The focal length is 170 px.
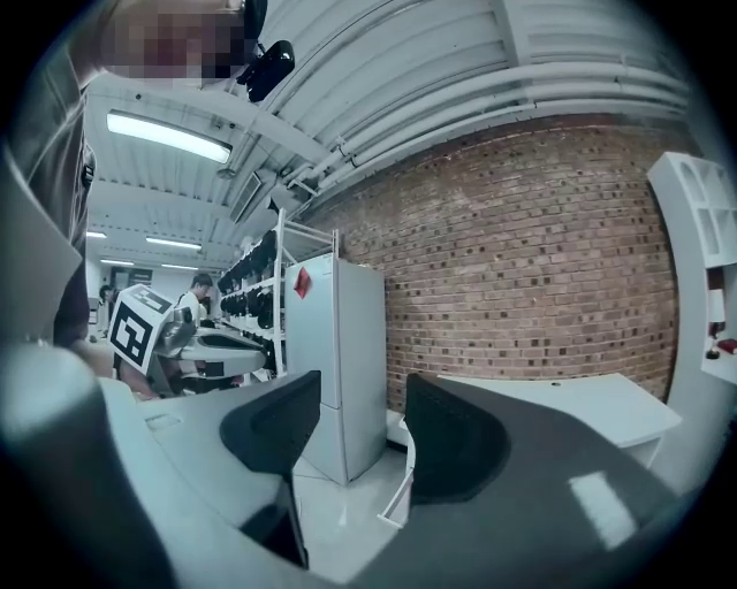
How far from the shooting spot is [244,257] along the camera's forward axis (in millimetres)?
1682

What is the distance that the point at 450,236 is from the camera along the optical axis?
3.568 ft

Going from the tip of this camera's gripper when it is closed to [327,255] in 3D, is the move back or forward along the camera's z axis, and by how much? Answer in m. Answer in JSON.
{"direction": "forward", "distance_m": 0.795}

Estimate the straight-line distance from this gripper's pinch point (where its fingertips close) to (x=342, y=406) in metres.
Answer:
0.965

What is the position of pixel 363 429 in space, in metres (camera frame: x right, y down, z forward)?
(-0.033, 0.926, 0.982)

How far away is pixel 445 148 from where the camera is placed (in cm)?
109.9

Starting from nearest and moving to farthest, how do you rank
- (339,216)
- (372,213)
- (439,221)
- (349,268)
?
(349,268)
(439,221)
(372,213)
(339,216)

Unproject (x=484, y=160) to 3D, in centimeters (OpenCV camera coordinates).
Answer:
(82.2, -92.9, 92.5)

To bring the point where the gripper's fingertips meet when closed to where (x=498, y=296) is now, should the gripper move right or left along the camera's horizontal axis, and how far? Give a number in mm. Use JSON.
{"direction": "right", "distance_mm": 778}

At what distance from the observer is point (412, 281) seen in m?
1.244

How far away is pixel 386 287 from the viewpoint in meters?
1.379

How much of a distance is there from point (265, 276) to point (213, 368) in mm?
1592

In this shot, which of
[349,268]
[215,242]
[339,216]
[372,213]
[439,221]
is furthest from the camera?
[215,242]

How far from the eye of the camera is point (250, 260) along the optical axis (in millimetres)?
1510

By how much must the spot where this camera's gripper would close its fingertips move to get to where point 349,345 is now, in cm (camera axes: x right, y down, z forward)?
(-9.8, 25.3, 83.9)

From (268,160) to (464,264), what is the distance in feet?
7.454

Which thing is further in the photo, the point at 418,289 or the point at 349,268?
the point at 418,289

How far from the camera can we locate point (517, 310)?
82.0 centimetres

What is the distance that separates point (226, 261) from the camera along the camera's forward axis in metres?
4.547

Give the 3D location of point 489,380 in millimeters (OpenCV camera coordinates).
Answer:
(739, 542, 863)

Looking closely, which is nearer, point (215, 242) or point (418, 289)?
point (418, 289)

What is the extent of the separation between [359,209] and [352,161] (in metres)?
0.452

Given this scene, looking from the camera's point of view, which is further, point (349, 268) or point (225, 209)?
point (225, 209)

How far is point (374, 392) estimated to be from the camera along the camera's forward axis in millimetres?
1114

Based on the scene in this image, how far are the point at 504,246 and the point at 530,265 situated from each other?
0.608ft

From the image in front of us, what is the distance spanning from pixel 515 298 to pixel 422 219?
32.72 inches

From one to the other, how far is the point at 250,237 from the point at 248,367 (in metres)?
2.577
